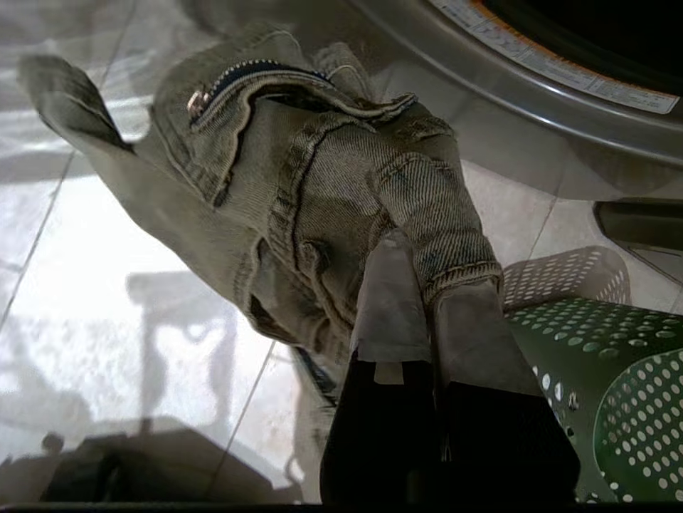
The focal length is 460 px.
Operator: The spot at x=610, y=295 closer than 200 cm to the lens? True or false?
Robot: true
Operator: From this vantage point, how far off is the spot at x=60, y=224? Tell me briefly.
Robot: Estimated at 62 cm.
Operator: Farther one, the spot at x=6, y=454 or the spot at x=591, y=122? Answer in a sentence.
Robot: The more distant is the spot at x=6, y=454.
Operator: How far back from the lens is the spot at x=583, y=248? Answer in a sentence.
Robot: It's roughly 76 cm from the lens.
